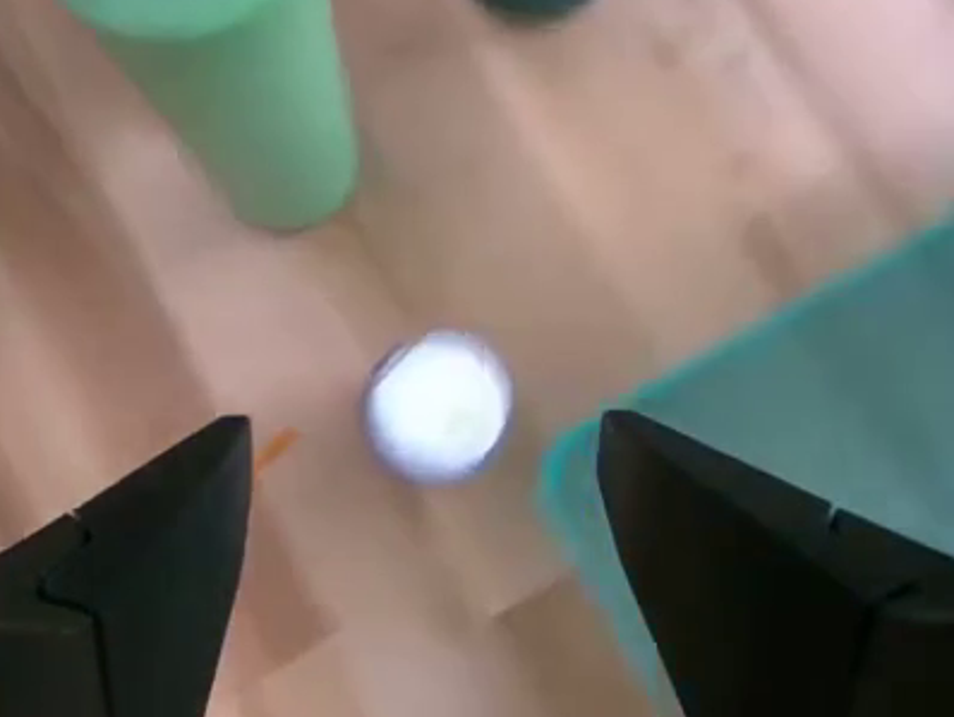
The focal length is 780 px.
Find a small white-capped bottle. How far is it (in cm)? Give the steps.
Pixel: (437, 404)
Endpoints: (360, 407), (511, 407)
Span in the image = 511 - 360 = 151 px
Real span ~ 3.0 cm
Distance = focal length * real span / span in the image = 780 * 3.0 / 151 = 15.5 cm
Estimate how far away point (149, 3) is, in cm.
12.9
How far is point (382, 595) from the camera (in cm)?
24.2
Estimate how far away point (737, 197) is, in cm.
25.6
